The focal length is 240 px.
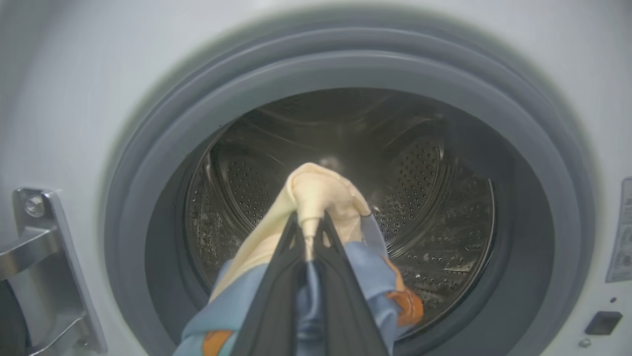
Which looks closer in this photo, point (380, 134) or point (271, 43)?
point (271, 43)

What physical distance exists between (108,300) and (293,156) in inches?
13.96

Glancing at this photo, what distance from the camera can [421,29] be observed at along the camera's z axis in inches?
4.32

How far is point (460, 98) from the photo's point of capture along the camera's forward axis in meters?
0.120

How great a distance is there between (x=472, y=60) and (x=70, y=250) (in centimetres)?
26.4

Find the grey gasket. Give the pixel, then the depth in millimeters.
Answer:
(533, 149), 128 millimeters

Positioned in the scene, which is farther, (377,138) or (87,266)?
(377,138)

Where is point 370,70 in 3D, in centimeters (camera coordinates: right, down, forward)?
(2.5, -5.8, 11.4)

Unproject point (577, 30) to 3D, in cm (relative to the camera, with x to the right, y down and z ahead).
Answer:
(12.6, -7.8, 10.7)

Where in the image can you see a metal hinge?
(44,267)

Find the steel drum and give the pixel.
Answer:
(434, 197)

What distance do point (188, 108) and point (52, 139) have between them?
90mm

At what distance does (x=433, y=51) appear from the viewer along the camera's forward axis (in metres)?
0.112

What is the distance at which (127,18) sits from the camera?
0.107 metres

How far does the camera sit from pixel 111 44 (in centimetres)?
11.0

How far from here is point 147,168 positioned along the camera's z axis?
12.5 centimetres

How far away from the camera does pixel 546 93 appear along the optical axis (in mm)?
119

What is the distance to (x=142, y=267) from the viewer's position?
0.158 metres

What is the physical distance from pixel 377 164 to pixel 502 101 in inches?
14.45

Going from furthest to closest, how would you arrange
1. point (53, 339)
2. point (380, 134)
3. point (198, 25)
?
point (380, 134) → point (53, 339) → point (198, 25)
